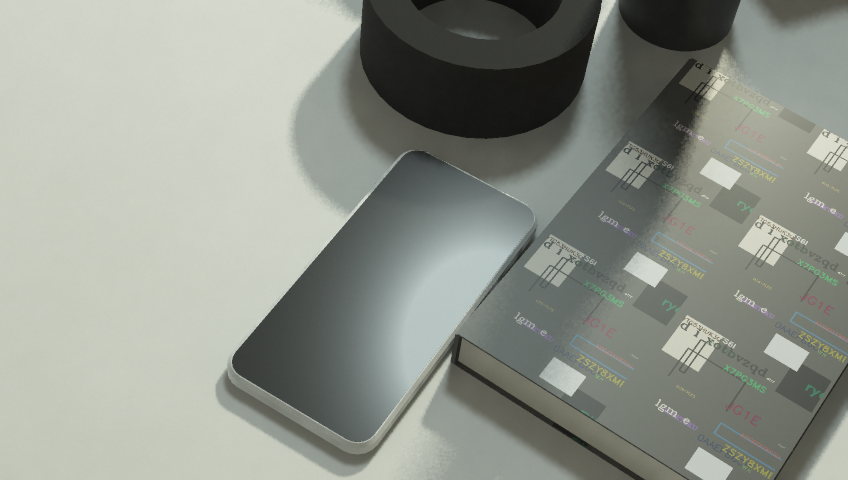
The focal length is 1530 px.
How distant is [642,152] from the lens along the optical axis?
27.46 inches

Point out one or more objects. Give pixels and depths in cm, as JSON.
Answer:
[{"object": "phone", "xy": [382, 301], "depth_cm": 65.4}]

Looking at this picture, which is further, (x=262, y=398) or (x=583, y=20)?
(x=583, y=20)

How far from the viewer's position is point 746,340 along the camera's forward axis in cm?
64.0

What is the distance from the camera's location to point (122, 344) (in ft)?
2.101

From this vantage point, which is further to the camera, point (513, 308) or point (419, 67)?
point (419, 67)

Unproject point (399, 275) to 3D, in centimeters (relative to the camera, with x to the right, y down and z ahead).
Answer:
(-1.1, 1.5, 66.3)

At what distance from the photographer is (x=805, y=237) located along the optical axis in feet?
2.216

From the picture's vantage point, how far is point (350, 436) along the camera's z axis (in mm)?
614

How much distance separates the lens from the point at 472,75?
690 mm

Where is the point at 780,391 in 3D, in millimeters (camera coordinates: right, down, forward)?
(146, 62, 626)

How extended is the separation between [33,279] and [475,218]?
195 mm

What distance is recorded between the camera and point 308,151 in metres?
0.711

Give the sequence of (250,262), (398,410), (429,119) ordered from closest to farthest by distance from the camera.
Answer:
1. (398,410)
2. (250,262)
3. (429,119)

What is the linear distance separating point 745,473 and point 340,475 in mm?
161

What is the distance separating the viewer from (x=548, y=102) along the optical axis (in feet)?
2.363

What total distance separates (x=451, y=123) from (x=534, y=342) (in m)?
0.135

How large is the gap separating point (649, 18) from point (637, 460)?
24.9cm
